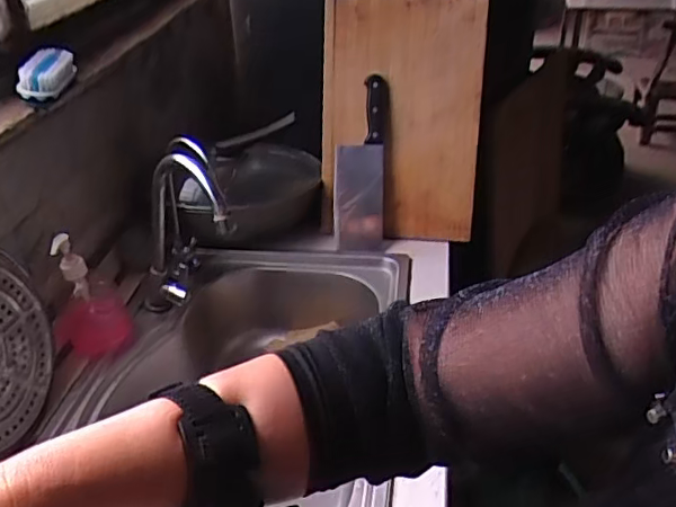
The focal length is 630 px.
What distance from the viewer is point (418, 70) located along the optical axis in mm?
1043

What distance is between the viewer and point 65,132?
3.054 feet

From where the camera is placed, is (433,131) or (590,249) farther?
(433,131)

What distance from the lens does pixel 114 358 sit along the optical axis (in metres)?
0.88

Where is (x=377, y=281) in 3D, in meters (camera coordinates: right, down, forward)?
(0.067, 0.046, 1.056)

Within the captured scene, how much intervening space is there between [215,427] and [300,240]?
83.0 cm

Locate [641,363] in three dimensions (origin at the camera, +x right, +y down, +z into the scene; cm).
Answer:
(12.6, 4.6, 26.4)

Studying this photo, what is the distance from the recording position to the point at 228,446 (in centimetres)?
30.9

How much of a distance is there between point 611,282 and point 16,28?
2.929 feet

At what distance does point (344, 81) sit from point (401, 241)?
11.36 inches

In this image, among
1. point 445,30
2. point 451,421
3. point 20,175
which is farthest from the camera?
point 445,30

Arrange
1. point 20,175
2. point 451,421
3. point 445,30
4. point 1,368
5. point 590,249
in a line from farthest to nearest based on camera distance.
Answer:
1. point 445,30
2. point 20,175
3. point 1,368
4. point 451,421
5. point 590,249

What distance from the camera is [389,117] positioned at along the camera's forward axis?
106.4cm

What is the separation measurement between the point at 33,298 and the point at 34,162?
0.19 meters

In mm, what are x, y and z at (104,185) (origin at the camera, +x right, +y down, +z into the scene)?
(-391, -114, 1061)

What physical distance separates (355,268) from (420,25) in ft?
1.35

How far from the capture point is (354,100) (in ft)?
3.49

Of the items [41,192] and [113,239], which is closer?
[41,192]

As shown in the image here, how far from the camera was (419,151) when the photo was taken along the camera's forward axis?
1.07 meters

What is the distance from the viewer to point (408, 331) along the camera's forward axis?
1.161ft

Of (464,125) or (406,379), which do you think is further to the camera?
(464,125)

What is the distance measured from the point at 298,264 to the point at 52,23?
21.99 inches

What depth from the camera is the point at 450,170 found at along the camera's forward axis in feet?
3.53
